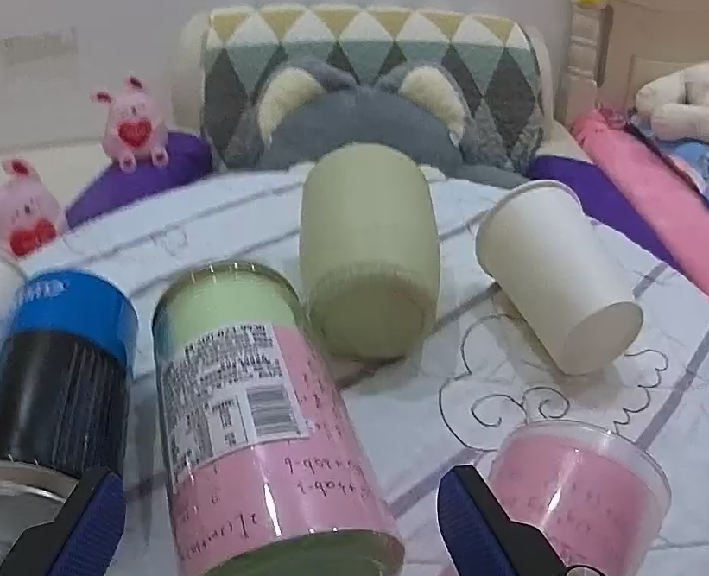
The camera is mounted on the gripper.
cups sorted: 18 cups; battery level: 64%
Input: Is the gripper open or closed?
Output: It is open.
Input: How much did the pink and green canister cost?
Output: I can't tell its price from the photo.
Input: Find the real distance, not the image one, between the spot at 368,259 and the pillow at 368,69. In cm, please.
Output: 80.6
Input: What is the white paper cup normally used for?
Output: It is normally used for holding drinks.
Input: How far does the blue-black can at 57,397 lie from the point of view of this shot (cm)?
Output: 15.7
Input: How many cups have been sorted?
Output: 18 cups
